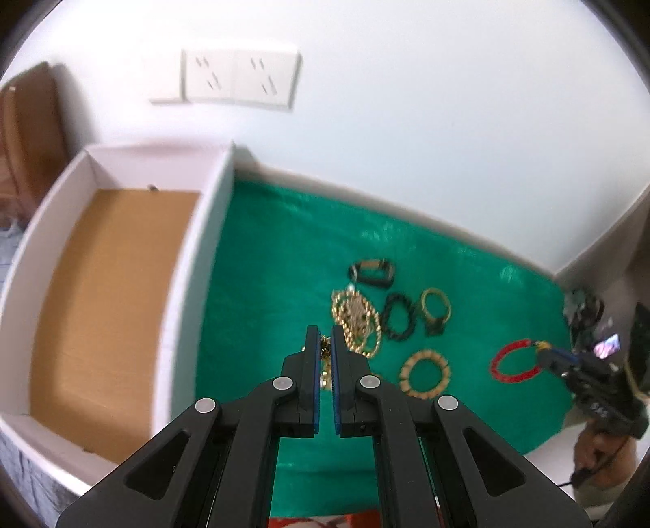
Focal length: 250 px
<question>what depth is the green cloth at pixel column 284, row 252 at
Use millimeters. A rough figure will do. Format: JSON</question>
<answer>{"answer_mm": 376}</answer>
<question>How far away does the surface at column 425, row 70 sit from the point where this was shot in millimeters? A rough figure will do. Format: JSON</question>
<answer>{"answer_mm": 234}</answer>
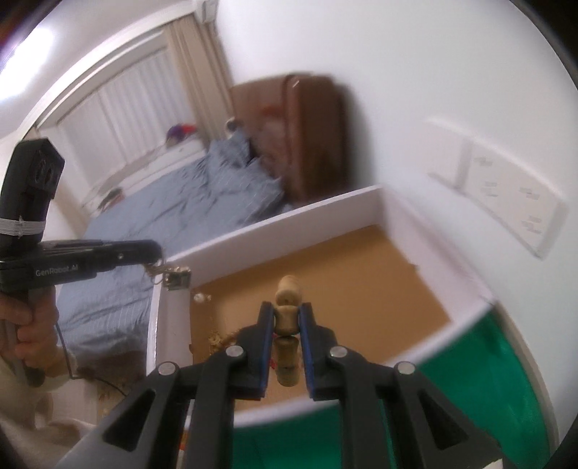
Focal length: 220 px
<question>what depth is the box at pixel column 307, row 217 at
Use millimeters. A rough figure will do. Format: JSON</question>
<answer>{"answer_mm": 414}</answer>
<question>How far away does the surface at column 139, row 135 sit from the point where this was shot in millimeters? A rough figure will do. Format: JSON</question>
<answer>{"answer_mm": 2634}</answer>
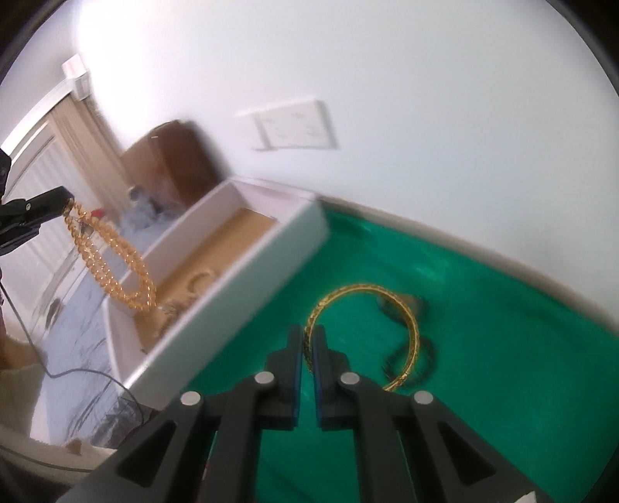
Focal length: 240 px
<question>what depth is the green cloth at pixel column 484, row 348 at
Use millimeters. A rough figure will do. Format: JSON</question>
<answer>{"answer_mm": 246}</answer>
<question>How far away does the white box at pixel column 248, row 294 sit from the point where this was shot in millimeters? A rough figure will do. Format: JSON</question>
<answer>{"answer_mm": 384}</answer>
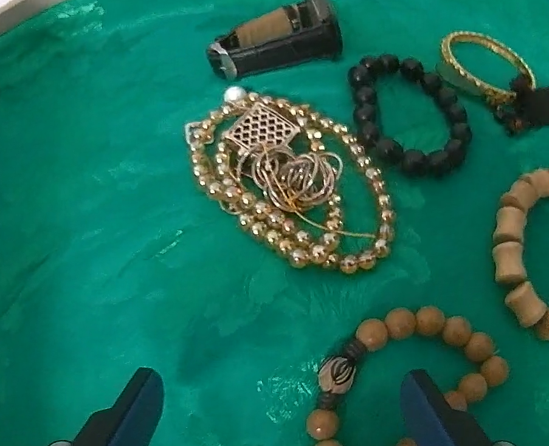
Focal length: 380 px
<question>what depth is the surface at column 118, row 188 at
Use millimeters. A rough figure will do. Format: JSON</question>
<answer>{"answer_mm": 164}</answer>
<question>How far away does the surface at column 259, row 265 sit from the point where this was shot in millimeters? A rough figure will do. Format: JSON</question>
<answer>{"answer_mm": 143}</answer>
